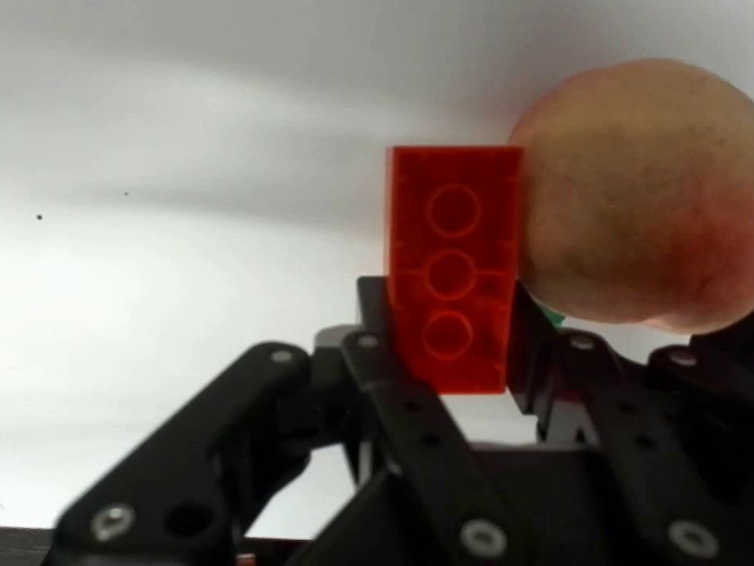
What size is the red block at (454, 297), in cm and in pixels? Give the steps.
True size ≈ 6.2 cm
Opposite edges: (454, 146), (454, 395)
Size in the image = 395 - 146 = 249 px
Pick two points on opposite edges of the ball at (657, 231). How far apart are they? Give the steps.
True size ≈ 7.1 cm
Opposite edges: (643, 59), (666, 330)
Size in the image = √((666 - 643)² + (330 - 59)²) = 272 px
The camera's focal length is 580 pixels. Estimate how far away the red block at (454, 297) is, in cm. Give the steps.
Distance from the camera = focal length × true size / size in the image = 580 × 6.2 / 249 = 14.4 cm
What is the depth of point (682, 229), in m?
0.130
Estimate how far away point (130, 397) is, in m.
0.218
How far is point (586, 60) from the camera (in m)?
0.184
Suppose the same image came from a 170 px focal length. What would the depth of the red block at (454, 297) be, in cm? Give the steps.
Distance from the camera = focal length × true size / size in the image = 170 × 6.2 / 249 = 4.2 cm
